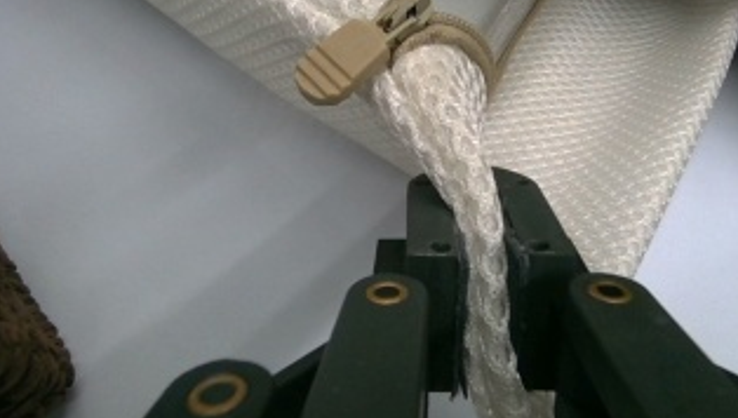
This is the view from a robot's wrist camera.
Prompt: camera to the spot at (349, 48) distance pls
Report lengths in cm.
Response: 8.8 centimeters

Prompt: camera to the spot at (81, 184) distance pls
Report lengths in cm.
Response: 13.4 centimeters

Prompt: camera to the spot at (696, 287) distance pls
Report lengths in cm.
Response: 13.7 centimeters

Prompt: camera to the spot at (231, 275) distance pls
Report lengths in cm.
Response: 12.6 centimeters

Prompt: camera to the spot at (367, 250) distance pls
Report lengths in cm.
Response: 13.2 centimeters

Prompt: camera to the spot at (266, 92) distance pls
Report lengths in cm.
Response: 15.3 centimeters

